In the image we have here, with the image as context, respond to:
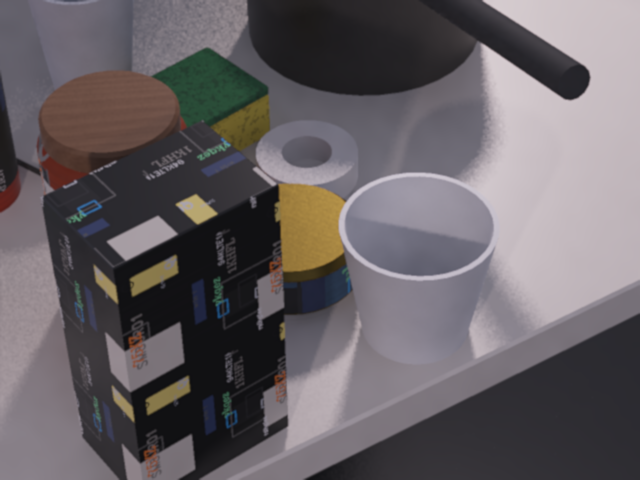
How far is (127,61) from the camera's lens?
104.1 cm

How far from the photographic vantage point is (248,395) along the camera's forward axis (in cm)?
81.2

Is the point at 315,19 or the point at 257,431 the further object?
the point at 315,19

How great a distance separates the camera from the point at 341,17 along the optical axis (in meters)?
1.025

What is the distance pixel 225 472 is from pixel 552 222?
27.4 cm

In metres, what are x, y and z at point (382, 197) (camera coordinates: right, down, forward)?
(0.035, -0.024, 0.887)

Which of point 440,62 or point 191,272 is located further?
point 440,62

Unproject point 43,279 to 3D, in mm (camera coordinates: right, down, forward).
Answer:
(-165, 24, 940)

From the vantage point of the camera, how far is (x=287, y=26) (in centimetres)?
105.1

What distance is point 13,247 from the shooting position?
37.82 inches

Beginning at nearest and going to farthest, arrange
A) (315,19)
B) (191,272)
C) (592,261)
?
(191,272)
(592,261)
(315,19)

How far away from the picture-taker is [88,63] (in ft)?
3.344

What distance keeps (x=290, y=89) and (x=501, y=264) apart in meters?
0.218

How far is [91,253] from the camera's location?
708 millimetres

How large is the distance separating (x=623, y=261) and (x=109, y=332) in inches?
13.83

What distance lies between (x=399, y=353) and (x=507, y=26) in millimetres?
207

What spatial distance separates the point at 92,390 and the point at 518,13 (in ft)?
1.611

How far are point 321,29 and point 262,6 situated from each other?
0.051 metres

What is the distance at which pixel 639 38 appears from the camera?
1114 millimetres

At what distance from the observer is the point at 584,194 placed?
99.1 centimetres

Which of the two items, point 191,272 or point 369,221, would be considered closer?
point 191,272

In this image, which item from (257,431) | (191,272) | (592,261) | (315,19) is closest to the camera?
(191,272)

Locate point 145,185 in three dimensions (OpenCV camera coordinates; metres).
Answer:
(-0.082, -0.025, 0.736)
